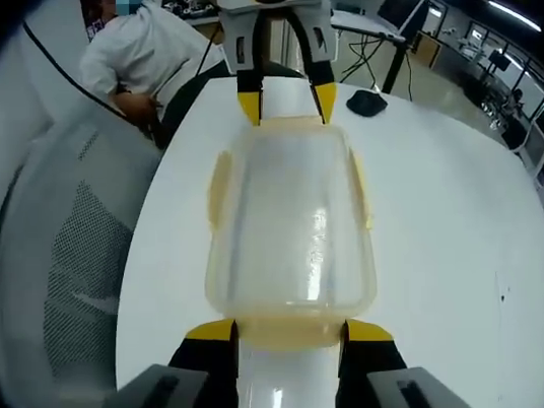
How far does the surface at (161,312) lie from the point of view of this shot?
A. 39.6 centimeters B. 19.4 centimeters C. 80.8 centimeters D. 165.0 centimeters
B.
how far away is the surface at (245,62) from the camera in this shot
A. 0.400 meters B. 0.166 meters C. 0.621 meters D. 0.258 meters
B.
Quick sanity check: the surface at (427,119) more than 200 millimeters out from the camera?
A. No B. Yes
B.
